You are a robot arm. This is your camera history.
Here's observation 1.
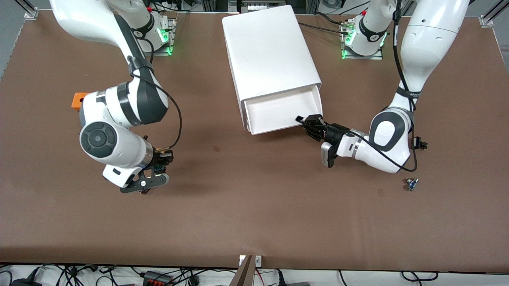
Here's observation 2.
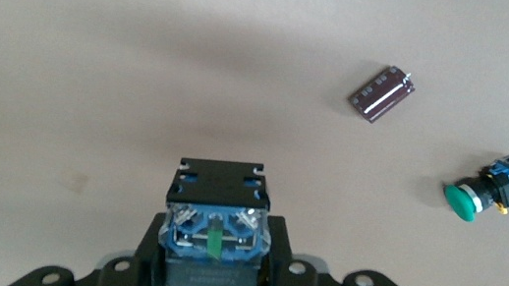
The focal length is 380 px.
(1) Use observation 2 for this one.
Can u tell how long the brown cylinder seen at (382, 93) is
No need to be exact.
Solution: My estimate is 5 centimeters.
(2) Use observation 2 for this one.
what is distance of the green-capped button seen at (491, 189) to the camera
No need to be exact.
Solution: About 37 centimeters.
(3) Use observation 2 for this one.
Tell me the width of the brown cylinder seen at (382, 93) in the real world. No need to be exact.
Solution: About 3 centimeters.
